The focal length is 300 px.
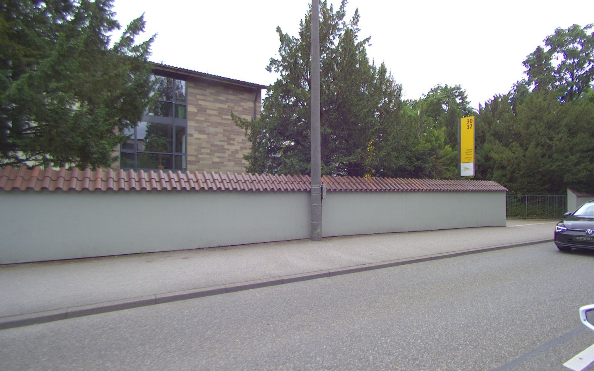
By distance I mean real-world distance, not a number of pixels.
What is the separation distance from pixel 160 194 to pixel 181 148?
12.8 metres

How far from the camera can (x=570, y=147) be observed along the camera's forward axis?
62.1 feet

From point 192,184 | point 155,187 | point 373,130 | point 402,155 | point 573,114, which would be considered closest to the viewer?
point 155,187

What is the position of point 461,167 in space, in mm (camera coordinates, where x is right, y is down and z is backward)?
(7441, -888, -14015)

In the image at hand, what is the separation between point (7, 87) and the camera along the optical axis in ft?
21.4

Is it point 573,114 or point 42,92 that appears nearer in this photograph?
point 42,92

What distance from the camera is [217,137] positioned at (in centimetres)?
1970

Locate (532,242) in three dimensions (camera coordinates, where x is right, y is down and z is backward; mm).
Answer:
(7499, 1695, -9797)

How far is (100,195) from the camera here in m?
6.60

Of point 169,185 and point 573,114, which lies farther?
point 573,114

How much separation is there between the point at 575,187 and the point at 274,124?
69.0 feet

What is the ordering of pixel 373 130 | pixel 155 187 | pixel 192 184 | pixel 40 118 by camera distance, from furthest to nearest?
pixel 373 130 → pixel 40 118 → pixel 192 184 → pixel 155 187

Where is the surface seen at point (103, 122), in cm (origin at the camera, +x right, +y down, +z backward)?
(-521, -167, -812)

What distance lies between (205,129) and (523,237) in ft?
55.8

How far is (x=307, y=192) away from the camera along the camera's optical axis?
9.32 meters

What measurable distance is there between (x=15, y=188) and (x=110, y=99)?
4058mm

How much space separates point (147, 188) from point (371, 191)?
701 cm

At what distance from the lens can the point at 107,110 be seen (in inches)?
341

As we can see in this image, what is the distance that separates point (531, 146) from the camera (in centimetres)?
1965

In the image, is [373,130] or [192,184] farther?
[373,130]

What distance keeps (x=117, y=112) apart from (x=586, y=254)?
44.8 feet

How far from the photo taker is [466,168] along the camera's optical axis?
13.8 m

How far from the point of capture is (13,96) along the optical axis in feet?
20.2
